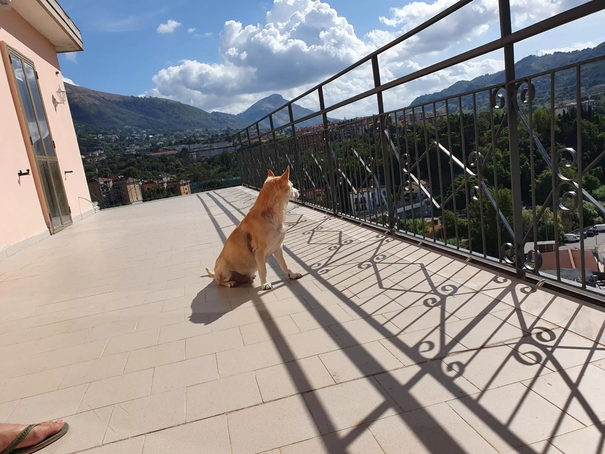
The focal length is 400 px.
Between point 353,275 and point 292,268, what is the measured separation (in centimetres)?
70

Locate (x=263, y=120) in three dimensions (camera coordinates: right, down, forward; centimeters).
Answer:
(-97, -260, 987)

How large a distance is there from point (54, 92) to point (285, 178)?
10.0 m

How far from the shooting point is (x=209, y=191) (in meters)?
15.1

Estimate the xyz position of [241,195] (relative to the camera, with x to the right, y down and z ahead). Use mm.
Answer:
(-1743, -896, 11430)

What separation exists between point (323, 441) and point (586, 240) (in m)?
1.89

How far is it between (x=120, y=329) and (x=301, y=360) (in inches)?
58.8

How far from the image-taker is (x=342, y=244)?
4492mm

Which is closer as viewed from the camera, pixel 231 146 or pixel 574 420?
pixel 574 420

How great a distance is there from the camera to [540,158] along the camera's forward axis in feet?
8.16

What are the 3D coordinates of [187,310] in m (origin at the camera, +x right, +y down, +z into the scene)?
(-0.88, 0.64, 3.08)

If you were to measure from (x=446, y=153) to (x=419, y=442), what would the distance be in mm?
2509

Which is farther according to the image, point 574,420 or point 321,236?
point 321,236

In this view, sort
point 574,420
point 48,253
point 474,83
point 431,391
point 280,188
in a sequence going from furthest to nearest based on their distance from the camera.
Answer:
1. point 48,253
2. point 280,188
3. point 474,83
4. point 431,391
5. point 574,420

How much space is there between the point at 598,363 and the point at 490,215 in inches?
57.7

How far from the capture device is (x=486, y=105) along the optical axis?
274 cm

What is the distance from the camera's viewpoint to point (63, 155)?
400 inches

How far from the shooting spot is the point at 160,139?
75.9ft

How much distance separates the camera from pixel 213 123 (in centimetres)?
4984

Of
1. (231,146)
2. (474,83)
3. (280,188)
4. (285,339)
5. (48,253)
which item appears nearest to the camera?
(285,339)

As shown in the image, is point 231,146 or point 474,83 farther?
point 231,146

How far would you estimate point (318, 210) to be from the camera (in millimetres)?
7090

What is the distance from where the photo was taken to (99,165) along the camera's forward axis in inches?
595
